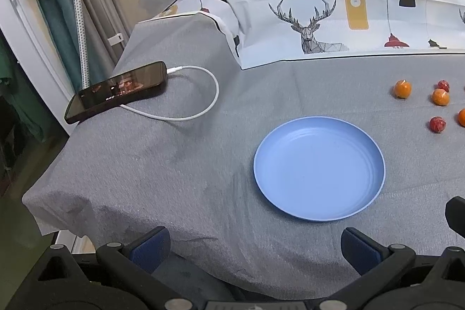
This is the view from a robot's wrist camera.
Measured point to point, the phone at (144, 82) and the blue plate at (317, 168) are 29 centimetres apart.
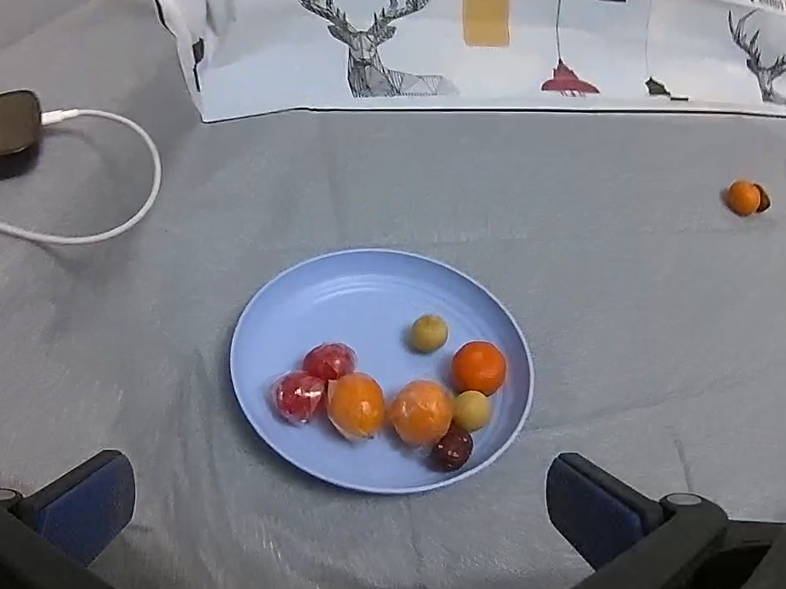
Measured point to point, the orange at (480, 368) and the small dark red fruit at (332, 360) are 10 centimetres apart.
